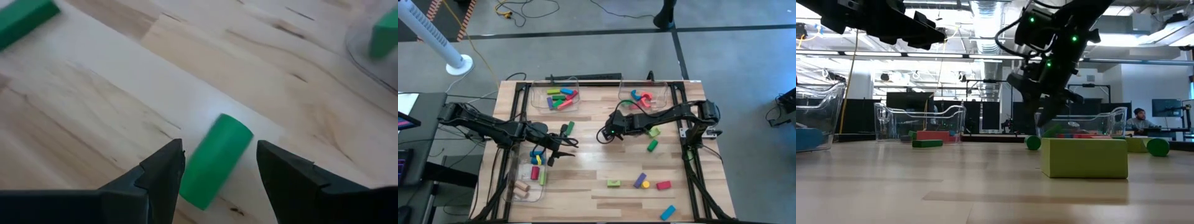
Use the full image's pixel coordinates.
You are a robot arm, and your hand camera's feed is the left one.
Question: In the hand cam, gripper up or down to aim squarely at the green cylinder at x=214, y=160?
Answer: down

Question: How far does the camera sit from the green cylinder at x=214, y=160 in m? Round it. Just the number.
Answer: 0.13

